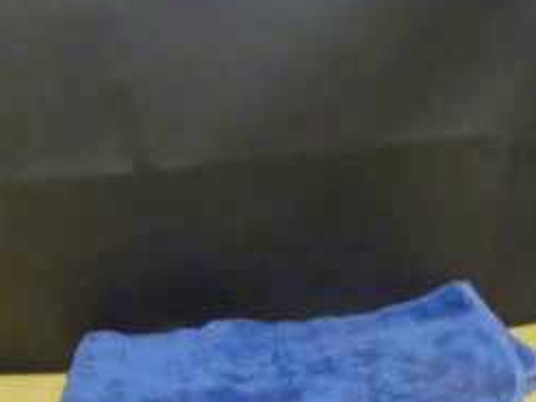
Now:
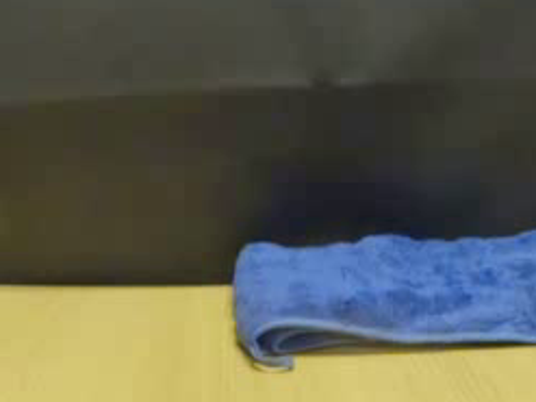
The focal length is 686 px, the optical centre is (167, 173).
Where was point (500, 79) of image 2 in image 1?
[344, 146]
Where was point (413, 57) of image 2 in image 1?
[245, 130]
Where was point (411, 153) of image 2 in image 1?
[249, 231]
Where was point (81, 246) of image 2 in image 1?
out of view
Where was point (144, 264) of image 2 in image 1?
out of view
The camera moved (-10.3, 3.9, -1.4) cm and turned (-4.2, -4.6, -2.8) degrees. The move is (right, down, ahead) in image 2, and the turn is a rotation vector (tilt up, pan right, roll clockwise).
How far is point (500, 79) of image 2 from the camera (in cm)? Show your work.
Match in image 1: (344, 146)
Lens distortion: too large to triangulate
Depth ≈ 56.9 cm
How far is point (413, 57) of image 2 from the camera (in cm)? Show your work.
Match in image 1: (245, 130)
Lens distortion: too large to triangulate
Depth ≈ 57.1 cm
